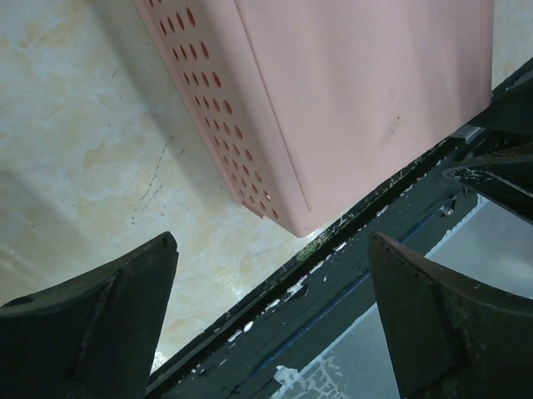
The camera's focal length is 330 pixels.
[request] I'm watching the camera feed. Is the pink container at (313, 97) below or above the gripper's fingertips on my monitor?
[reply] In the camera image, the pink container at (313, 97) is above the gripper's fingertips.
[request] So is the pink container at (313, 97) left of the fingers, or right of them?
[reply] Right, judging by the image.
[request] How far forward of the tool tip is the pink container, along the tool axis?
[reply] Roughly 7cm.
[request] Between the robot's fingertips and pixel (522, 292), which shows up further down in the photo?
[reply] In the photo, pixel (522, 292) appears further down.
